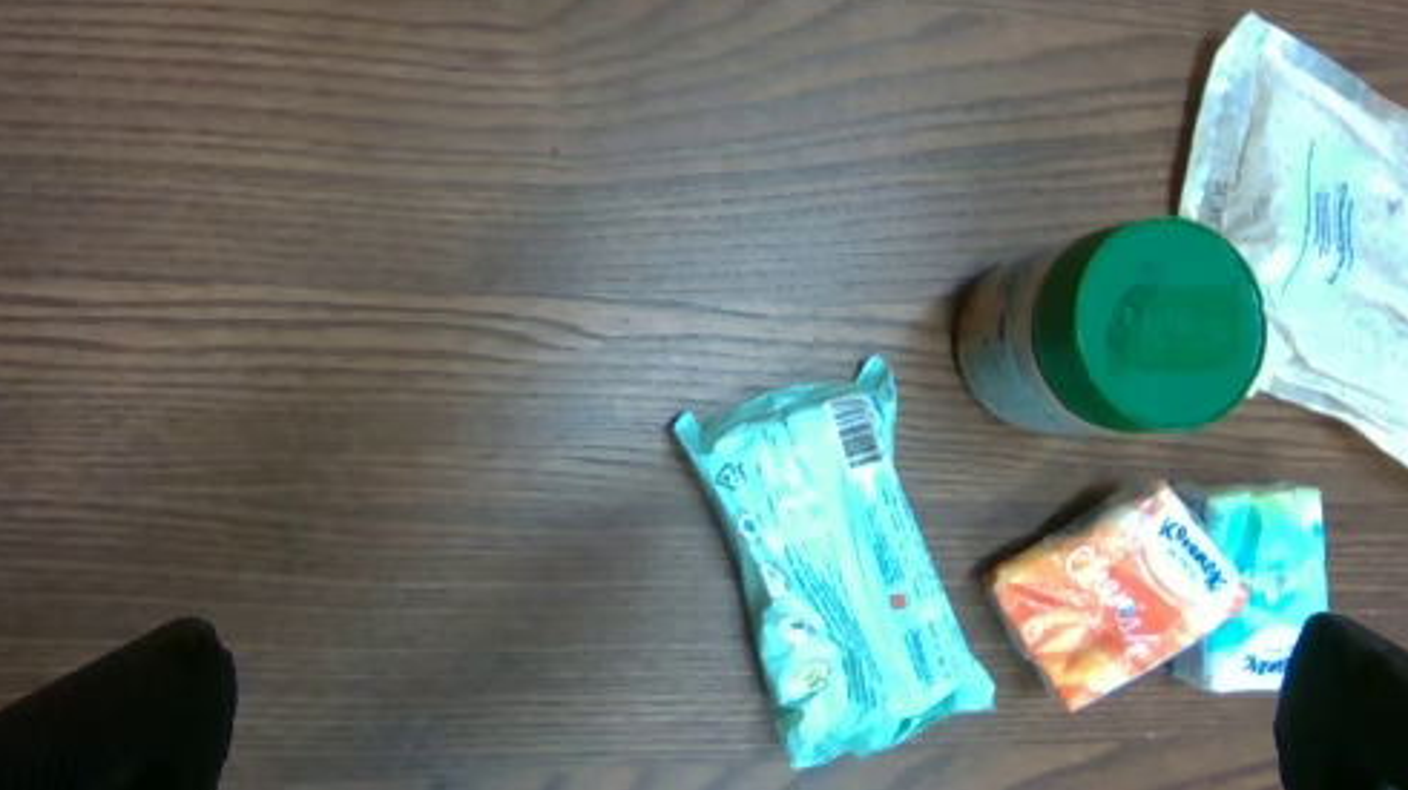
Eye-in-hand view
Operator: If a tool must reach the green-lidded jar @ (1124,328) from the side not facing the teal packet @ (828,561), is that right or left, from the camera's view?
Robot: Right.
Operator: To centre the orange pack @ (1110,593) in a zoomed-in view, which direction should the image itself be dragged, right or left?
Robot: Left.
Operator: If I tell you to grab whichever is farther right in the image, which do you take, the green-lidded jar @ (1124,328) or the teal packet @ (828,561)?
Robot: The green-lidded jar.
Operator: Reading the image line by line, starting at the top like a page of text, which of the teal packet @ (828,561) or the green-lidded jar @ (1124,328) comes earlier?
Robot: The green-lidded jar.
